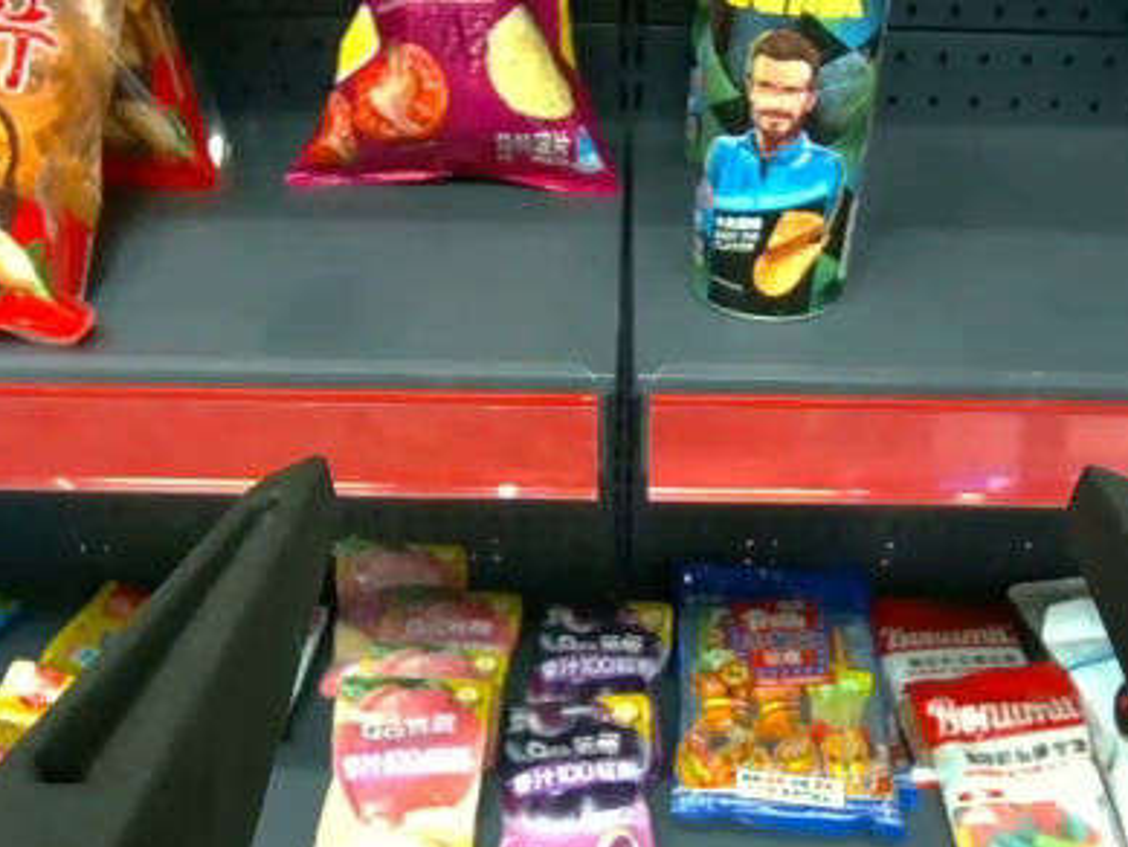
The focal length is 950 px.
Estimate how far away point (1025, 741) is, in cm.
68.1
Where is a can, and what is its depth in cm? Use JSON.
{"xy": [790, 56], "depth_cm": 32.7}
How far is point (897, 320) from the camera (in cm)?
39.0
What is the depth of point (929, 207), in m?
0.485
